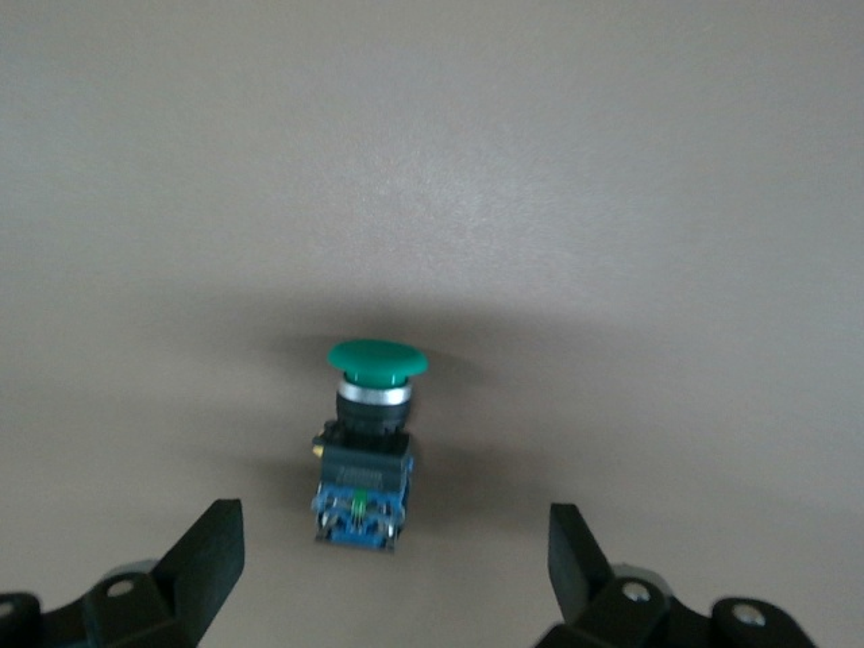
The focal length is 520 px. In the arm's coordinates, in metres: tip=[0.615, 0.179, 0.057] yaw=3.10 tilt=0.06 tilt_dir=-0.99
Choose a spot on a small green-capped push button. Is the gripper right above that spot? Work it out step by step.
Small green-capped push button: at (373, 363)
Spot straight below the gripper: (411, 469)
Offset right in the picture ~ -0.013 m
Offset up in the picture ~ 0.044 m
Picture right, in the arm's axes = (cos(yaw), sin(yaw)) = (cos(3.10), sin(3.10)) = (-0.999, 0.042)
Picture up, in the arm's axes = (-sin(yaw), cos(yaw)) = (-0.042, -0.999)
Move = offset right * picture right + offset up * picture up = -0.013 * (-0.999, 0.042) + 0.044 * (-0.042, -0.999) = (0.011, -0.045) m
Target = tip + move = (0.615, 0.179) + (0.011, -0.045) = (0.626, 0.134) m
Distance to move = sqrt(0.011**2 + (-0.045)**2) = 0.046 m
Lined up (within 0.02 m)? 0.046 >= 0.02, so no
